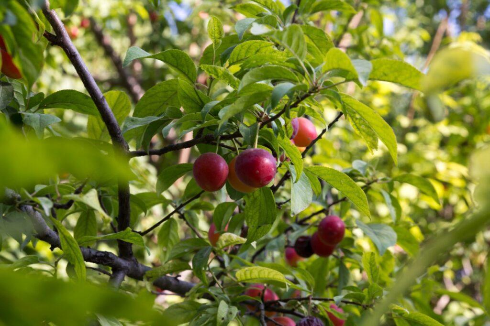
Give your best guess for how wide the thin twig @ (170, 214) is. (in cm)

To fit around the thin twig @ (170, 214), the fingers should spread 0.4 cm.

